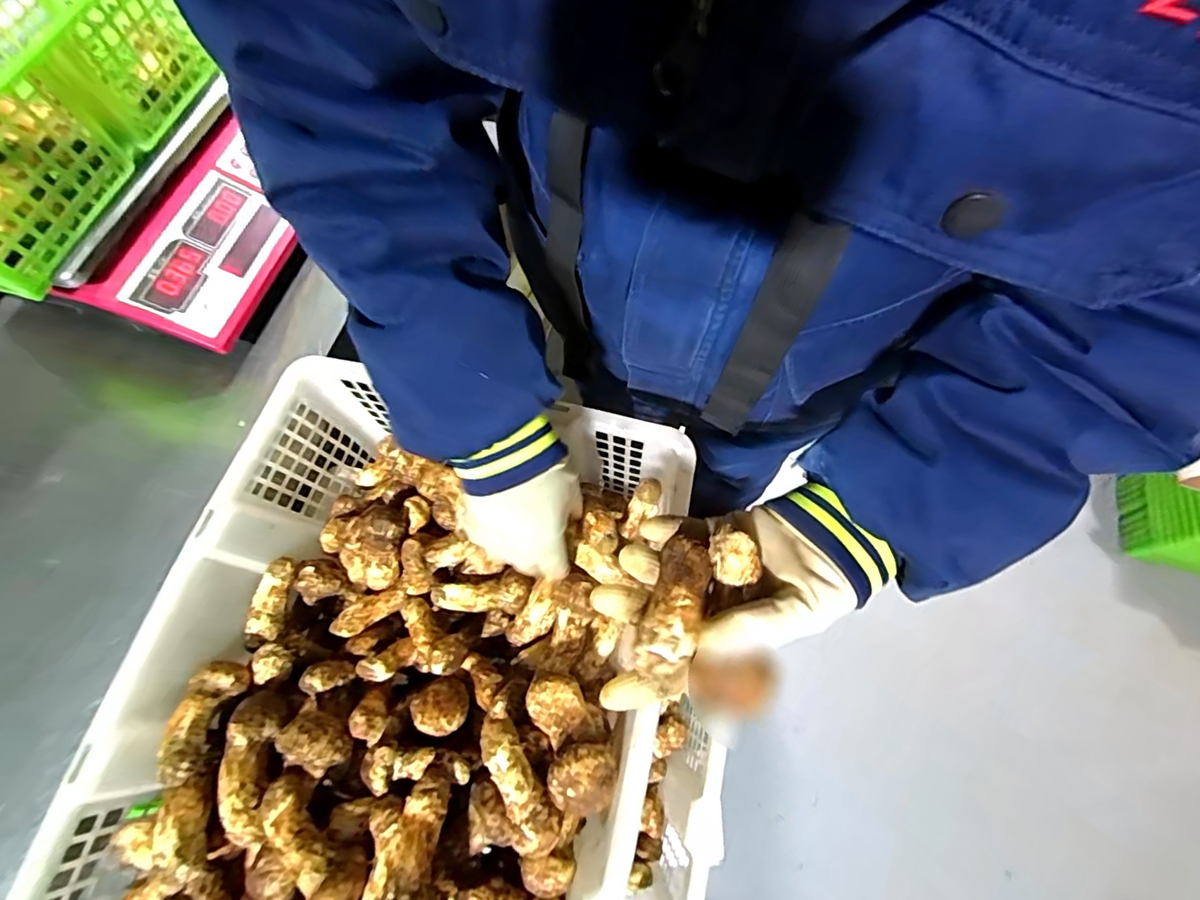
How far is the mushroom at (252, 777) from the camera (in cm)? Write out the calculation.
Edge pixels: (272, 688), (235, 846)
Real size ≈ 11.5 cm
Size in the image = √((272 - 235)² + (846 - 688)²) = 162 px
Focal length ≈ 520 px
Distance from the camera = focal length · real size / size in the image = 520 · 11.5 / 162 = 36.9 cm
